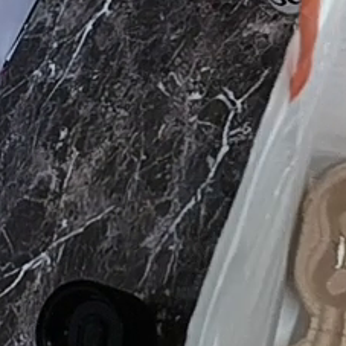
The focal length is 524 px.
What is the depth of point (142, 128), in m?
0.52
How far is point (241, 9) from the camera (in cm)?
50.8
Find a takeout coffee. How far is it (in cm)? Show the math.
Location: (92, 336)
Edges: (35, 337), (157, 337)
Size in pixels = 157 - 35 = 122 px
Real size ≈ 10.1 cm
Depth = focal length · real size / size in pixels = 524 · 10.1 / 122 = 43.4 cm
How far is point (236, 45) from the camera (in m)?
0.50
